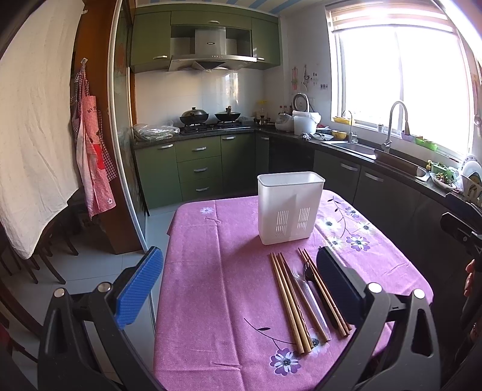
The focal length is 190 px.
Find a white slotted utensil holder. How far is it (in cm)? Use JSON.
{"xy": [289, 207], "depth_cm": 38.6}
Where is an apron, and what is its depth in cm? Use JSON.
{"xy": [90, 156], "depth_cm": 84.7}
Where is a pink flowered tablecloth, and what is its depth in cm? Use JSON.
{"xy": [216, 286], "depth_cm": 32.8}
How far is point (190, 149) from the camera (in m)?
1.75
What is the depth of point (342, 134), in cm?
133.8
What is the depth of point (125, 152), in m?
1.25
